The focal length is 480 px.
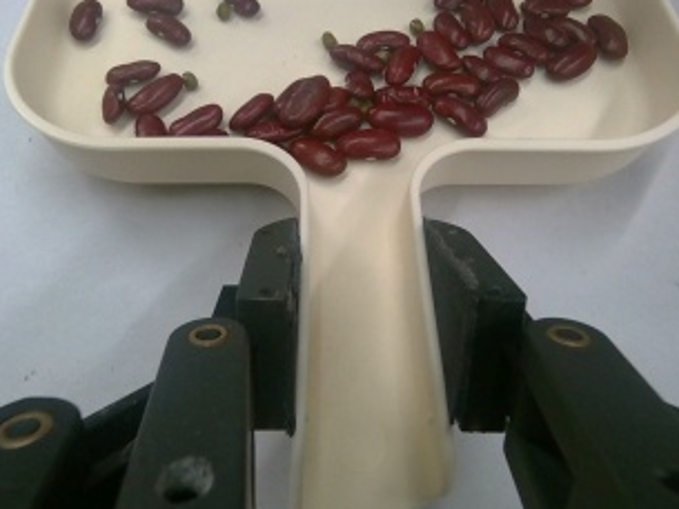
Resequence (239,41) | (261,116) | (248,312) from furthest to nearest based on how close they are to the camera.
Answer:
(239,41)
(261,116)
(248,312)

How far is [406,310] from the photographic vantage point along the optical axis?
0.10 metres

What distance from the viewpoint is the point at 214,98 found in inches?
5.08

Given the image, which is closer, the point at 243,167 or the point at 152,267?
the point at 243,167

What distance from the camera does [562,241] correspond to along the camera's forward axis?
0.437 feet

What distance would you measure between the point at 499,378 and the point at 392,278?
0.109 ft

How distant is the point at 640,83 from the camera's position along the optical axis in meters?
0.13

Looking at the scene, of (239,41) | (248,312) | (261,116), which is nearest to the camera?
(248,312)

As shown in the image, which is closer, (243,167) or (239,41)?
(243,167)

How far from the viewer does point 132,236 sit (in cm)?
12.6

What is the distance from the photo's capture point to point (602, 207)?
0.14 meters

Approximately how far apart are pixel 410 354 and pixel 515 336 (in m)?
0.03

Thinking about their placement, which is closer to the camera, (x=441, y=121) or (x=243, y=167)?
(x=243, y=167)

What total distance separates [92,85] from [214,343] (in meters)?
0.10

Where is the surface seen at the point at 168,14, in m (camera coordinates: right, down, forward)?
(-0.053, -0.074, 0.145)

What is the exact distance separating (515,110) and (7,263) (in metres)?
0.14

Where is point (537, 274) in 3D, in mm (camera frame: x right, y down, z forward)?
(51, 5, 129)

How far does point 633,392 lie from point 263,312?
0.160 feet

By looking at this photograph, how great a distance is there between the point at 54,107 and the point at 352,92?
0.08 m

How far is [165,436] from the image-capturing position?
5.1cm

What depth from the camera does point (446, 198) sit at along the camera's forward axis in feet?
0.43

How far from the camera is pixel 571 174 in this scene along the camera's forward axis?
108 mm

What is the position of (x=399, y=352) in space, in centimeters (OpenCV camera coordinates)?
(1.2, 1.9, 9.6)
